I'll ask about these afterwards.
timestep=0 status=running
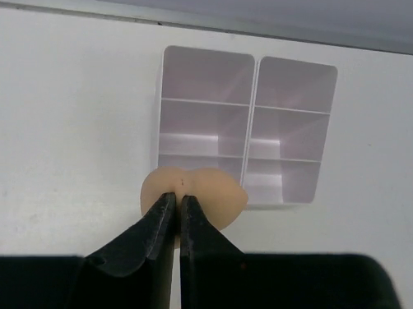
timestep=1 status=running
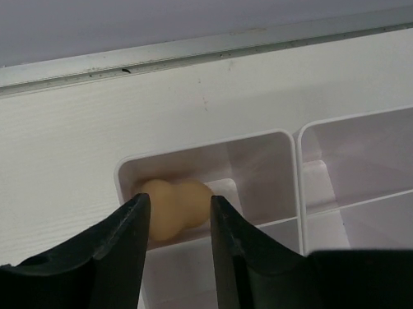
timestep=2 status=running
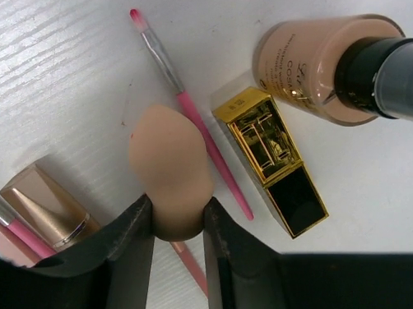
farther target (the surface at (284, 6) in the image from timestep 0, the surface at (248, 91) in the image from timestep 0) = surface at (284, 6) in the image from timestep 0
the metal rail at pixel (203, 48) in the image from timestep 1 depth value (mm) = 343
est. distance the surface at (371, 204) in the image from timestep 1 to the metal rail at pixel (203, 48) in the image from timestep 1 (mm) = 219
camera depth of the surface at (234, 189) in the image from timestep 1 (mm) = 286
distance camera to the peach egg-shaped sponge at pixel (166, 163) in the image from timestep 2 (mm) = 128
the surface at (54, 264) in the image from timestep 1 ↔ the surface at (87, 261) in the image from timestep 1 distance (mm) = 7
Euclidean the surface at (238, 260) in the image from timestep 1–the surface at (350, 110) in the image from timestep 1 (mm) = 305
